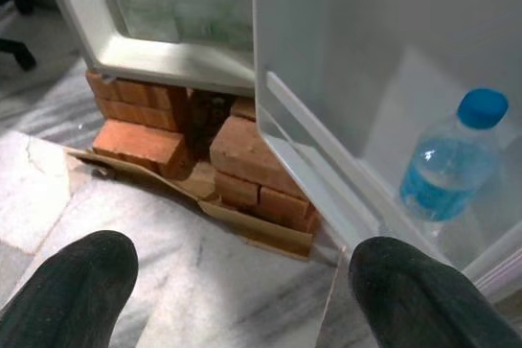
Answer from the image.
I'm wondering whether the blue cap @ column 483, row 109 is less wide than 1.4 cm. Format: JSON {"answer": false}
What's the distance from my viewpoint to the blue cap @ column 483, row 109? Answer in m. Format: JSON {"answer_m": 0.290}
